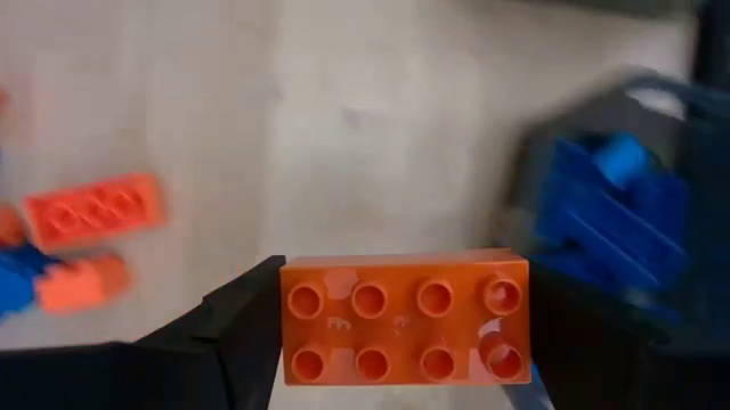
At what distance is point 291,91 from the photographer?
241 mm

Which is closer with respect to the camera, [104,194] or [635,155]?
[104,194]

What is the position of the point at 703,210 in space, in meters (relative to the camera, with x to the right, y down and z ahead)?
(0.219, 0.002, 0.240)

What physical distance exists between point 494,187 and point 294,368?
21.4cm

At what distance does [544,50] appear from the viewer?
0.864ft

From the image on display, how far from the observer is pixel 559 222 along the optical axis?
0.808 ft

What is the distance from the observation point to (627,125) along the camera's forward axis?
0.239 metres

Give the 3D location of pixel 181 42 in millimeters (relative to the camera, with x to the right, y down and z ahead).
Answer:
(-117, -102, 229)

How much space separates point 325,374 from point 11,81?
26.4cm

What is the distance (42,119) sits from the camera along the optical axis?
22.1cm

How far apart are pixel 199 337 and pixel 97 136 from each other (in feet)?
0.746

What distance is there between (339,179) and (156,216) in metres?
0.118

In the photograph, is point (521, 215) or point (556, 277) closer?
point (556, 277)

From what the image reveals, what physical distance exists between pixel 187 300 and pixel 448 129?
0.211 metres

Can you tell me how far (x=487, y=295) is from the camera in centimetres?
8.7

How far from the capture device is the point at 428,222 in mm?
262

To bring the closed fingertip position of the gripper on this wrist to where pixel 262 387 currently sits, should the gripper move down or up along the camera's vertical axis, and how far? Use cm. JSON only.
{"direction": "down", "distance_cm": 2.3}

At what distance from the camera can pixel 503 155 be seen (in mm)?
265

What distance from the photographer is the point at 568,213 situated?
243 millimetres

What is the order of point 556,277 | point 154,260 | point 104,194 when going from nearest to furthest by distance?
1. point 556,277
2. point 104,194
3. point 154,260

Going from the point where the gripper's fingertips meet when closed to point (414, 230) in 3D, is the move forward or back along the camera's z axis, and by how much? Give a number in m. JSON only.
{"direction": "forward", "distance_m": 0.152}

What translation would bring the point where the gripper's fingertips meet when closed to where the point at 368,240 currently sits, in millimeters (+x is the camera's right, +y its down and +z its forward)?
(-11, 5, 148)

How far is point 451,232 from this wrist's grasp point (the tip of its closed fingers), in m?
0.163

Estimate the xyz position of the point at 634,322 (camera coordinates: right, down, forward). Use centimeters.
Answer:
(4.7, 2.1, 6.5)

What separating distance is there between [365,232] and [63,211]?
0.603 feet

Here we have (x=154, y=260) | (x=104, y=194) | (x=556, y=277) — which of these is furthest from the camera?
(x=154, y=260)

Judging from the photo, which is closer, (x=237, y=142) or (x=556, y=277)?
(x=556, y=277)
